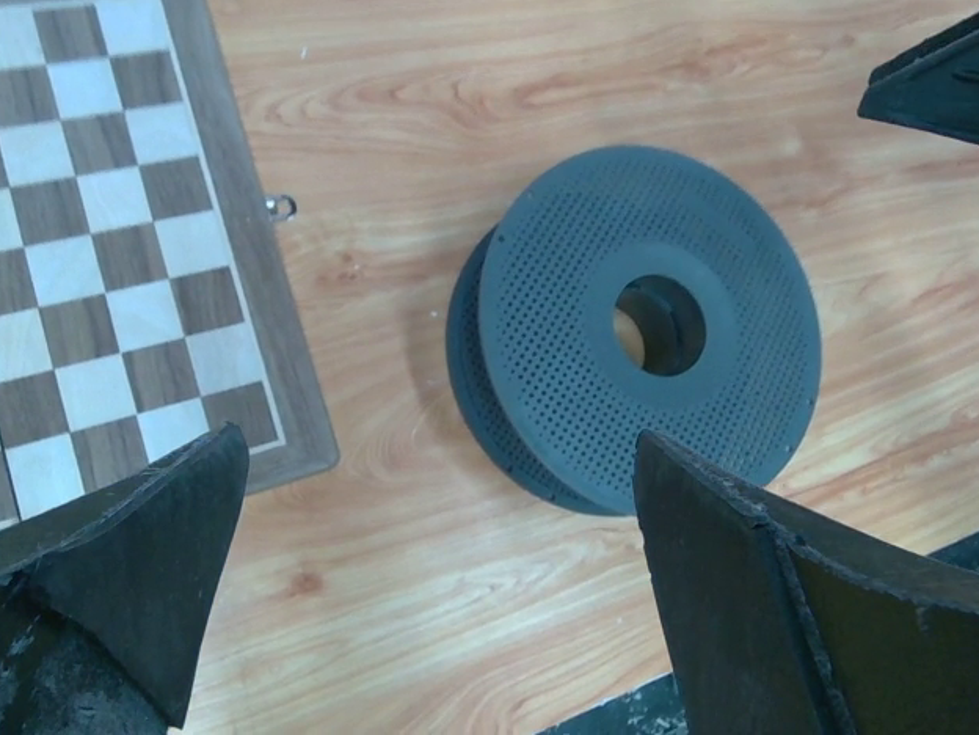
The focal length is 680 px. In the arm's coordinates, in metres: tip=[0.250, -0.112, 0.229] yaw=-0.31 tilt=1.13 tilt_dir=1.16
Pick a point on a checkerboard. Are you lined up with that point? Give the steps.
Checkerboard: at (13, 346)
Spot straight below the gripper: (346, 488)
Gap right in the picture ~ -0.160 m
Gap up in the picture ~ 0.059 m
Picture right, in the arm's axes = (cos(yaw), sin(yaw)) = (cos(-0.31), sin(-0.31)) = (0.952, -0.305)
Picture up, in the arm's axes = (-sin(yaw), cos(yaw)) = (0.305, 0.952)
Move = gap right * picture right + gap up * picture up = -0.160 * (0.952, -0.305) + 0.059 * (0.305, 0.952) = (-0.134, 0.105) m
New position = tip + move = (0.250, -0.112) + (-0.134, 0.105) = (0.116, -0.007) m
Distance to move = sqrt((-0.134)**2 + 0.105**2) = 0.170 m
Lined up (within 0.02 m)? 0.170 >= 0.02, so no
